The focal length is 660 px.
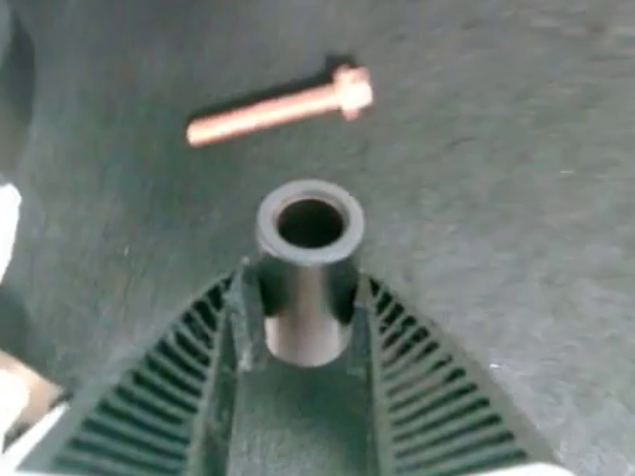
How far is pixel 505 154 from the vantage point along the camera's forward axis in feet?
0.825

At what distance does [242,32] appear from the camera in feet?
0.853

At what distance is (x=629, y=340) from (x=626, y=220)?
4.7cm

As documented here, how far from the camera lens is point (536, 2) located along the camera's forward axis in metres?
0.238

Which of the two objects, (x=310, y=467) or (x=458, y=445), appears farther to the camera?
(x=310, y=467)

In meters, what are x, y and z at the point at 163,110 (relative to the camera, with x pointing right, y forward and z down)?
(-0.063, 0.272, -0.053)

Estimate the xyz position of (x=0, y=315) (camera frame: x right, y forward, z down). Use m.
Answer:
(-0.139, 0.300, 0.034)

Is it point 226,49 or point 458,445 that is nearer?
point 458,445

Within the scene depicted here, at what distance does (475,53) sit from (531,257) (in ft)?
0.269

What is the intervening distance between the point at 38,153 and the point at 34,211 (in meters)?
0.025

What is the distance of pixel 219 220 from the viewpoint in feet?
0.907

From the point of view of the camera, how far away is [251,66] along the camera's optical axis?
262 millimetres

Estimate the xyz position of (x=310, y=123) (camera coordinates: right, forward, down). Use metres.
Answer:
(-0.003, 0.262, -0.046)

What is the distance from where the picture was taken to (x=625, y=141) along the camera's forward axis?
0.242 metres

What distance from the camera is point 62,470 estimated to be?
3.20 inches

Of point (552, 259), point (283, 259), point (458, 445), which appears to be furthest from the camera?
point (552, 259)

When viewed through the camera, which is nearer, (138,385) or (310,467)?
(138,385)

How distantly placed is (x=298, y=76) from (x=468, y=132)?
0.231 feet

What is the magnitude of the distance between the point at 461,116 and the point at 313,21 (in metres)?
0.069

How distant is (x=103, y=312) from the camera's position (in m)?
0.292

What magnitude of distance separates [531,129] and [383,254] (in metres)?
0.075

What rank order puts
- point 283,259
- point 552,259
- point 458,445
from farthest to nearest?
point 552,259 → point 283,259 → point 458,445

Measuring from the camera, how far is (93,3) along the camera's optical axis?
268 mm
